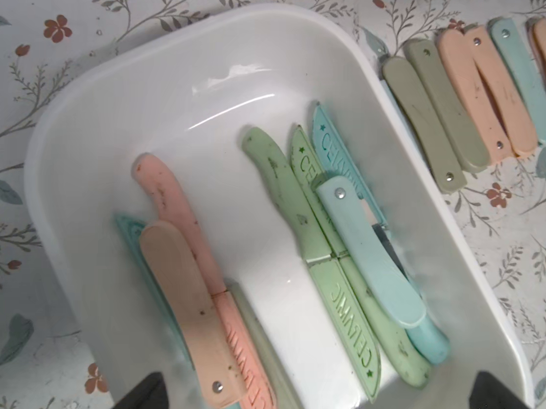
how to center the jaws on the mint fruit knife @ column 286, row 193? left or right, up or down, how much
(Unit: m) 0.019 metres left, 0.000 metres up
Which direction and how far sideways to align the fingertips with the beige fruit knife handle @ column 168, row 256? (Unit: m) 0.082 metres left
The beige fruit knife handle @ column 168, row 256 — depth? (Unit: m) 0.182 metres
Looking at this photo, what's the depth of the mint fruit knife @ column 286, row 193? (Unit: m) 0.205 metres
